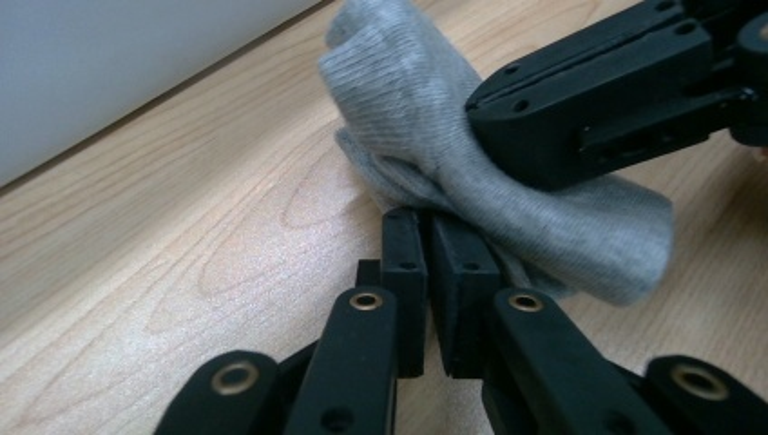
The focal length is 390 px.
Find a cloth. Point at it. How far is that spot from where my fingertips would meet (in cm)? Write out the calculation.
Where the fingertips would meet: at (417, 244), depth ≈ 11.4 cm
Cloth: at (580, 238), depth ≈ 7.5 cm
Forward = object depth − fingertip depth = 7.5 − 11.4 = -3.9 cm
Right of the fingertips ≈ 2.8 cm
Down from the fingertips ≈ -0.4 cm
Distance = √(forward² + right² + down²) = √((-3.9)² + 2.8² + (-0.4)²) = 4.8 cm
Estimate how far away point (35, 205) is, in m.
0.12
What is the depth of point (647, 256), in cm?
7.1
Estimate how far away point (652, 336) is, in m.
0.11
